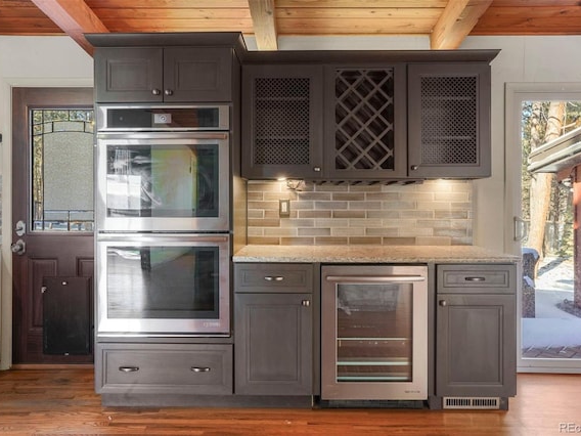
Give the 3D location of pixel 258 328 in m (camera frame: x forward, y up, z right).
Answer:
(2.19, -0.63, -0.18)

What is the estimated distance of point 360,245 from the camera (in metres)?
2.75

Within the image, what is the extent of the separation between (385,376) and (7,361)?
2.70 m

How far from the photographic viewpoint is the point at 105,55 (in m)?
2.25

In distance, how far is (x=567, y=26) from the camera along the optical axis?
8.62 ft

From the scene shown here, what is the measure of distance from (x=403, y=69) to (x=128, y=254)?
2037mm

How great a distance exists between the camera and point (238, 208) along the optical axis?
244 centimetres

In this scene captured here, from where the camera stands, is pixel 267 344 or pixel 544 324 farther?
pixel 544 324

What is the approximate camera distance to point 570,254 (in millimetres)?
2795

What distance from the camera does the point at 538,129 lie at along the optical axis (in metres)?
2.78

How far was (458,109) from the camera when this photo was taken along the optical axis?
8.08 ft

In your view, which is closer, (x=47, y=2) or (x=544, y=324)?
(x=47, y=2)

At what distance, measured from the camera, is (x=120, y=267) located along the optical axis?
7.30ft

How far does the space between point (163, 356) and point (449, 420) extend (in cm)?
167

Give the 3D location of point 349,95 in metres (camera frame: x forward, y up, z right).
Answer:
(2.47, 0.80, 0.38)

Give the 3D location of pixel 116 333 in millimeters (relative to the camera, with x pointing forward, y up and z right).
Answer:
(2230, -668, -1012)

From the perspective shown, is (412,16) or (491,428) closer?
(491,428)

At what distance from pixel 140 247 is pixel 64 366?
138cm

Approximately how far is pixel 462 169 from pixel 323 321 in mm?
1321

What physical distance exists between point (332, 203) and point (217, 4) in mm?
1513

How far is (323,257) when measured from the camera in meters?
2.20
